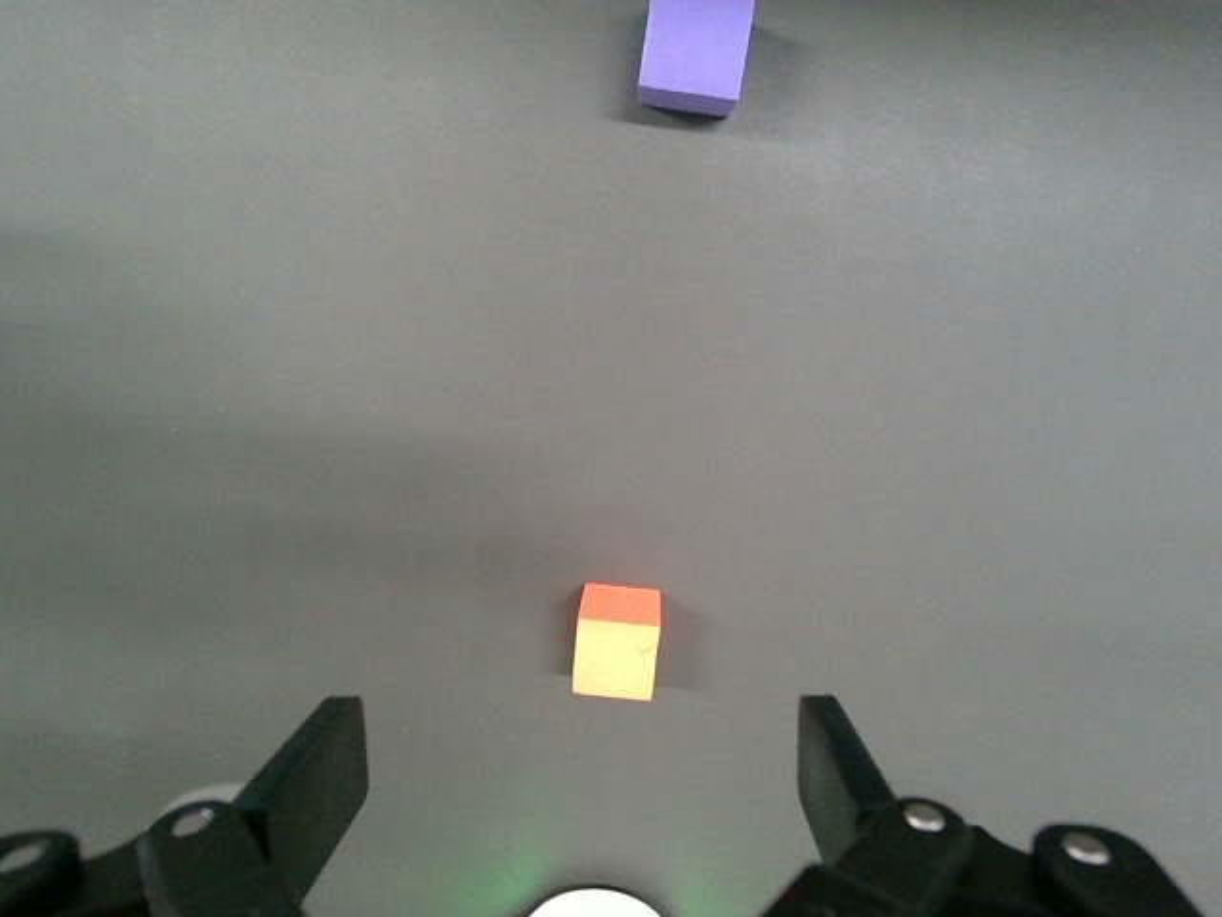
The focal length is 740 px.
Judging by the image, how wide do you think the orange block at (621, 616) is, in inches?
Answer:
2.3
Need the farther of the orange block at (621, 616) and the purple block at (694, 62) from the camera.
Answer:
orange block
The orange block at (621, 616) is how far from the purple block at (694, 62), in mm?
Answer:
371
